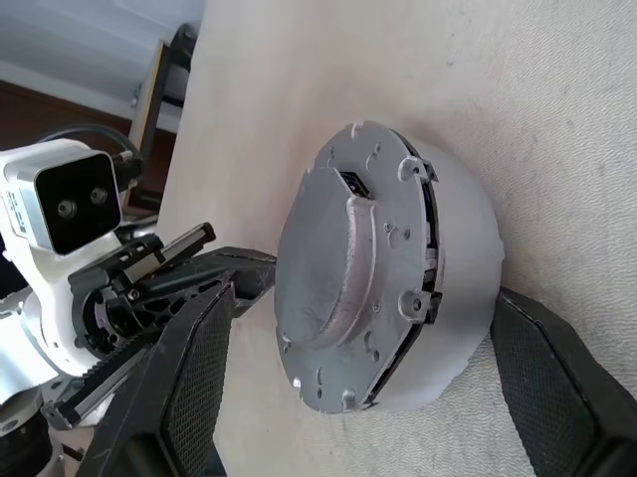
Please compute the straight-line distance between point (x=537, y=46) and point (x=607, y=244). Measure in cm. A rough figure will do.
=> 6 cm
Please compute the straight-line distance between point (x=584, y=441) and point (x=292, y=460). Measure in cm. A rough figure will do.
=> 16 cm
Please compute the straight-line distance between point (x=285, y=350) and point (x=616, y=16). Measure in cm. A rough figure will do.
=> 13 cm
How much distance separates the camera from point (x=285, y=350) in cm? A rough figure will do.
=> 13 cm
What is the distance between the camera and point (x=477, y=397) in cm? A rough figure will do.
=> 11 cm
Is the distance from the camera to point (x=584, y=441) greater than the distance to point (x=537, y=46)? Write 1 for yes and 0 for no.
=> 0
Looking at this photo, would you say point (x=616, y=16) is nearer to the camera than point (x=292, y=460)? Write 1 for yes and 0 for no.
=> 1
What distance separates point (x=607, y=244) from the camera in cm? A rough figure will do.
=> 9 cm
